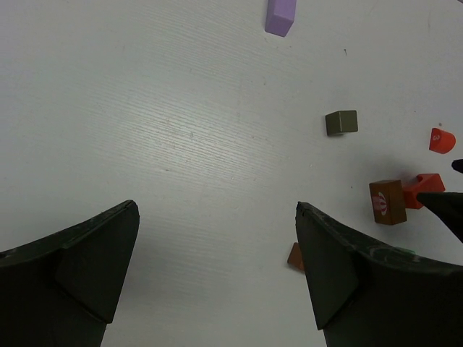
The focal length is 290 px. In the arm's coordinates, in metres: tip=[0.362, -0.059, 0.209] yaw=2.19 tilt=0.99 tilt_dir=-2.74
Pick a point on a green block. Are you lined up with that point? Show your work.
Green block: pixel (341, 122)
Going straight down, the gripper lands at: (171, 201)
Error right in the picture ≈ 0.214 m
Error up in the picture ≈ 0.103 m
Picture right, in the arm's axes = (cos(yaw), sin(yaw)) = (cos(2.19), sin(2.19)) = (-0.580, 0.814)
Picture up, in the arm's axes = (-sin(yaw), cos(yaw)) = (-0.814, -0.580)
Move = error right × picture right + error up × picture up = 0.214 × (-0.580, 0.814) + 0.103 × (-0.814, -0.580) = (-0.208, 0.114) m
Target = tip + move = (0.362, -0.059) + (-0.208, 0.114) = (0.154, 0.055) m
Length of the move = √((-0.208)² + 0.114²) = 0.237 m
Lined up (within 0.02 m)? 0.237 ≥ 0.02, so no
